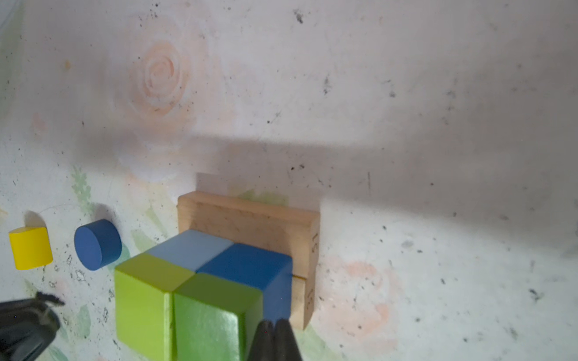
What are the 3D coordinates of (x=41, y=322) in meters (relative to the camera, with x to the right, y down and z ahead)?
(-0.083, 0.044, 0.097)

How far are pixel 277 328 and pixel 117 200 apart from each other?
0.528 ft

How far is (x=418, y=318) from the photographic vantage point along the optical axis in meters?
0.132

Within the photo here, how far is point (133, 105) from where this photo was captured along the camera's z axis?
0.177 m

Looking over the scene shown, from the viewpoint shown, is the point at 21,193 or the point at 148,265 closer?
the point at 148,265

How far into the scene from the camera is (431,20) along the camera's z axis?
0.109 m

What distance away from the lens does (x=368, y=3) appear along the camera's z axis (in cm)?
11.6

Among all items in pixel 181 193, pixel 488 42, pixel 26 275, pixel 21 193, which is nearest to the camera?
pixel 488 42

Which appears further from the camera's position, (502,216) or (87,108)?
(87,108)

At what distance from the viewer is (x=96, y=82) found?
186 mm

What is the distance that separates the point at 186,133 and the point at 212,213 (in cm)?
4.7

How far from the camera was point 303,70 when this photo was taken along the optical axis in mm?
131

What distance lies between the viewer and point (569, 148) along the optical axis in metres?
0.102

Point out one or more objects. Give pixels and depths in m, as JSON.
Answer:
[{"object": "dark green cube", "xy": [210, 327], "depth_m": 0.099}]

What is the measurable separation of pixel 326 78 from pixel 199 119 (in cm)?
7.3

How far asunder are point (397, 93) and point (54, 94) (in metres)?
0.233

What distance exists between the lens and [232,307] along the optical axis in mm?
97

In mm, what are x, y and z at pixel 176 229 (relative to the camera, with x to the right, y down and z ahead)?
(-69, 28, 180)
